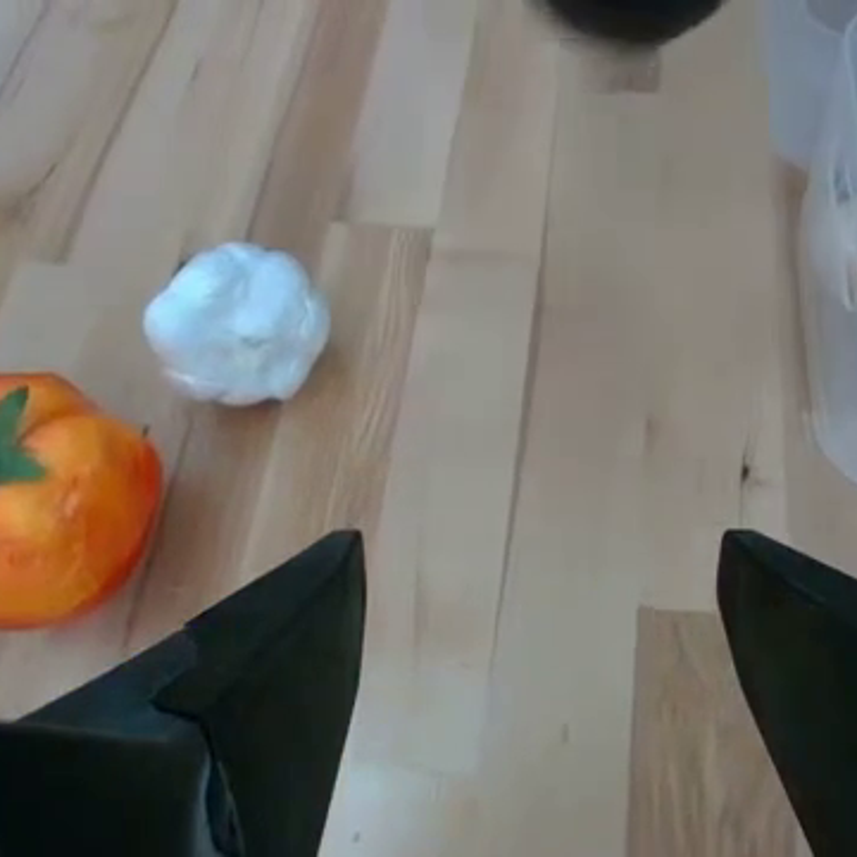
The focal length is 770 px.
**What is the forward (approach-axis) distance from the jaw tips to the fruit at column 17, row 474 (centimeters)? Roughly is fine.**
10 cm.

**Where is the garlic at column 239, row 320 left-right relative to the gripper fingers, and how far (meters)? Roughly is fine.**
Left 0.09 m.

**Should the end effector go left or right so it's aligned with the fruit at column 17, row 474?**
Left.

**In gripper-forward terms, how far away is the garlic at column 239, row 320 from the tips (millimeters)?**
152 mm.

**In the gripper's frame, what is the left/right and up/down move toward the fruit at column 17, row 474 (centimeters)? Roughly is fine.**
Left 14 cm / down 3 cm.

